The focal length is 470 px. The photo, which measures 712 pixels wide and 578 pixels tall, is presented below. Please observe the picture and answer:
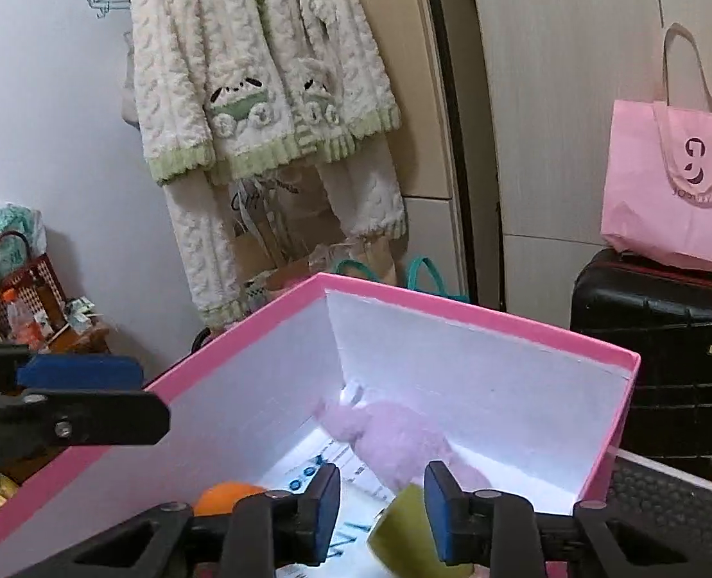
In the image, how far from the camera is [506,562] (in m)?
0.067

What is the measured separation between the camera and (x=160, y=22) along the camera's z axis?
0.732 meters

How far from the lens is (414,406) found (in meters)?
0.310

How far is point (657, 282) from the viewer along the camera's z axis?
0.681m

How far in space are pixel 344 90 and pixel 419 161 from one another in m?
0.279

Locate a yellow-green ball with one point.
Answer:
(419, 539)

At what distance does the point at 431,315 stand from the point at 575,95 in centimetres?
73.8

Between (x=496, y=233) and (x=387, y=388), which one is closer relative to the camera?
(x=387, y=388)

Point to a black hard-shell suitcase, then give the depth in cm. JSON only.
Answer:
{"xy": [669, 360], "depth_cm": 65.8}

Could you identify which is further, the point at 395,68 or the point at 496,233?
the point at 496,233

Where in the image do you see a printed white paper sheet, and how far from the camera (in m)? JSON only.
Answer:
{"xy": [348, 539], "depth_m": 0.226}

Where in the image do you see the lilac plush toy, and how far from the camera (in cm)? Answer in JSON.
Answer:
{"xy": [400, 436], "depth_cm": 29.4}

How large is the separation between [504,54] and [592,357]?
81.3cm

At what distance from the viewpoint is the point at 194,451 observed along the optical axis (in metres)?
0.258

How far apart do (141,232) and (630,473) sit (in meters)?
1.469

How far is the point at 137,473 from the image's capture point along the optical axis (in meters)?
0.228

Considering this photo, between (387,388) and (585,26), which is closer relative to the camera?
(387,388)

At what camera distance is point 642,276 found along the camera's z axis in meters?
0.703

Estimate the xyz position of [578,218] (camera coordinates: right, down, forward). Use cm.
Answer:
(44.1, -15.5, 88.4)

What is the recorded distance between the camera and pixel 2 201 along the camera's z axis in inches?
41.47

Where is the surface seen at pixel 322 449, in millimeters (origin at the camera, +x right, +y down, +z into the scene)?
(-24, 110, 317)

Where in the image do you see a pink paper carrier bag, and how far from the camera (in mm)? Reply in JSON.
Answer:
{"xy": [694, 205], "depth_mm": 623}
